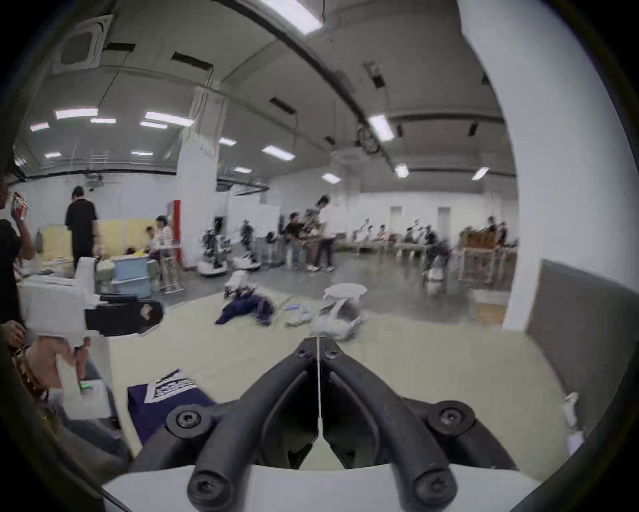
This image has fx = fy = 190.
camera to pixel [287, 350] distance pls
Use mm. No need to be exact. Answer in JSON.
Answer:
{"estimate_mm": 659}
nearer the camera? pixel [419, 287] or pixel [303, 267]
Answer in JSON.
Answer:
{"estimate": "pixel [419, 287]"}
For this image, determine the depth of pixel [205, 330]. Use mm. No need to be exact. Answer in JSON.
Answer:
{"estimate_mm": 741}
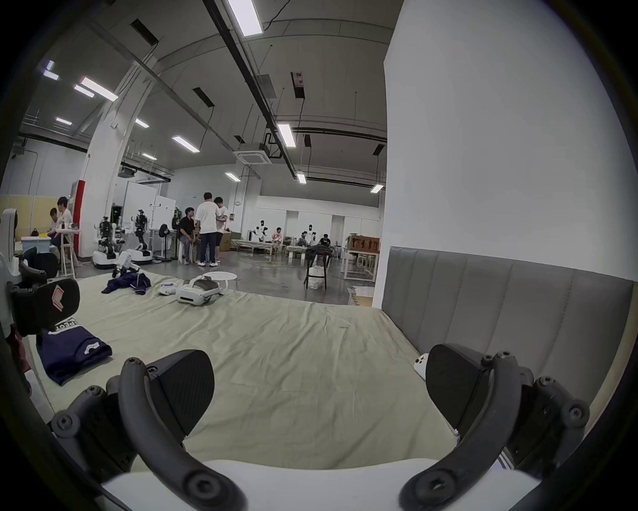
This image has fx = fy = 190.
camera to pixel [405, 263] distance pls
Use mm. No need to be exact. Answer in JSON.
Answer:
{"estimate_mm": 820}
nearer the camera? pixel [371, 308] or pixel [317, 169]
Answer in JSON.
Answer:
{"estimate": "pixel [371, 308]"}
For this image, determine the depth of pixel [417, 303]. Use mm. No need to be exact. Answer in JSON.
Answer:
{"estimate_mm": 659}
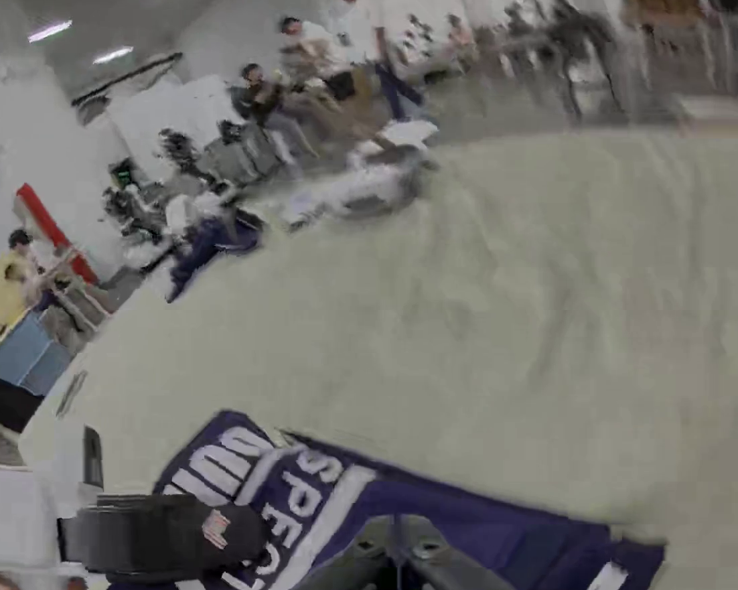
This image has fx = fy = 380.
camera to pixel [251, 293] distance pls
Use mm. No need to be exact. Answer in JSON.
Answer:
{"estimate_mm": 721}
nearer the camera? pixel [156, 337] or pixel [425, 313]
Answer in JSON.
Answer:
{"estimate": "pixel [425, 313]"}
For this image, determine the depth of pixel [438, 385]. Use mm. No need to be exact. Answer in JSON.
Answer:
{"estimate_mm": 368}
